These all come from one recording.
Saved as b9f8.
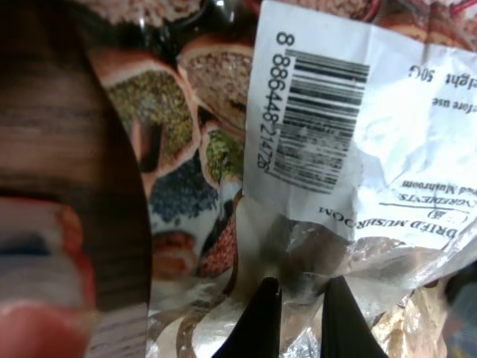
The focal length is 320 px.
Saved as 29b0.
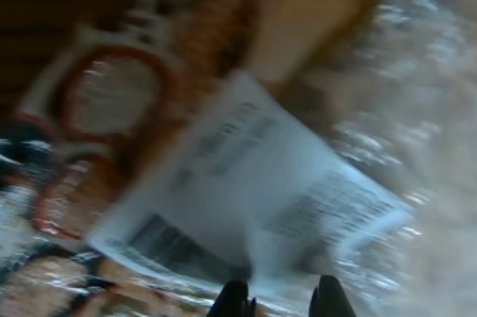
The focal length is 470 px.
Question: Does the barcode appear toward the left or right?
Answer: Left

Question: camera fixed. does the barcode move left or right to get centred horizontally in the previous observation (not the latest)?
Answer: Left

